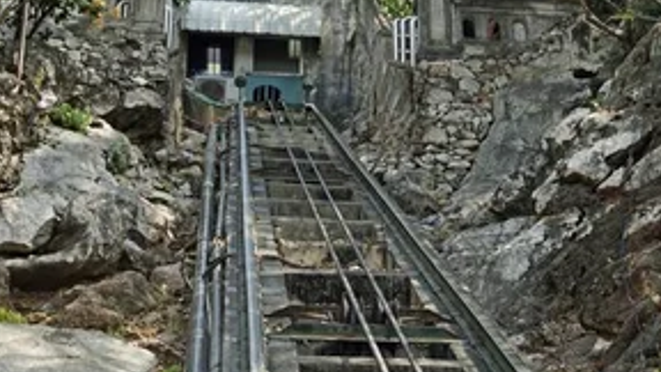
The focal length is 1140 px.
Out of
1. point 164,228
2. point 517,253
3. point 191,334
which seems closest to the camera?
point 191,334

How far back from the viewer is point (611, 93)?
1236 centimetres

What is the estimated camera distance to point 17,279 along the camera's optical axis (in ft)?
33.1

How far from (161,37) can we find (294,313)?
434 inches

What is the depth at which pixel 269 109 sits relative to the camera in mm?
23606

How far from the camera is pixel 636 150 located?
10.5 metres

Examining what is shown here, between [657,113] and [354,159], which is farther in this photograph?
[354,159]

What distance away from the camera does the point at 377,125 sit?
64.8ft

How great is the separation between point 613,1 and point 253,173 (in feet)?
20.9

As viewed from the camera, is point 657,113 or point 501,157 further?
point 501,157

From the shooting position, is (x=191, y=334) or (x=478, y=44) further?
(x=478, y=44)

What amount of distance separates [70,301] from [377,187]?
5428 mm

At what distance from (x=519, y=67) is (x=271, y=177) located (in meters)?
4.65

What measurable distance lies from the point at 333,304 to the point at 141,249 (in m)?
2.54

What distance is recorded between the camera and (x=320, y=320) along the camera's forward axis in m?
8.89

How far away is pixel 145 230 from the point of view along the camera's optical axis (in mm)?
12196

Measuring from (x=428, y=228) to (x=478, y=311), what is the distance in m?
4.41

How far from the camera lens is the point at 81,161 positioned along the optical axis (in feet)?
43.6

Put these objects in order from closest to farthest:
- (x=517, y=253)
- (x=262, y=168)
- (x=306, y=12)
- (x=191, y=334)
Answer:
(x=191, y=334) → (x=517, y=253) → (x=262, y=168) → (x=306, y=12)

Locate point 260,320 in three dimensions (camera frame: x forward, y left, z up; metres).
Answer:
(8.54, 0.52, -1.00)

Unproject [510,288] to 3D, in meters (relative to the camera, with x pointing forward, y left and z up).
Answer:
(10.17, -1.62, -0.92)

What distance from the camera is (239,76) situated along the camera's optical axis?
106ft

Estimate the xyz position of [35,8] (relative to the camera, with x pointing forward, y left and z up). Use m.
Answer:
(16.68, 4.11, 2.48)
